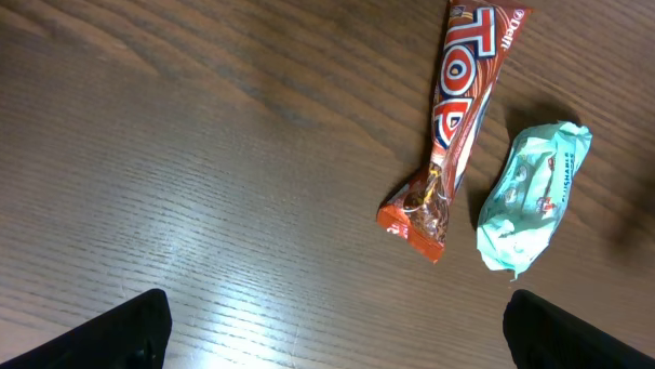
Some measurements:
Relative to the camera, is point (422,318) farther off than point (174,127)?
=> yes
Point (178,35) — depth? I need it in centimetres. Roughly is fine. Just the number.
=> 21
hey which is further back, point (104,238) or point (588,237)
=> point (588,237)
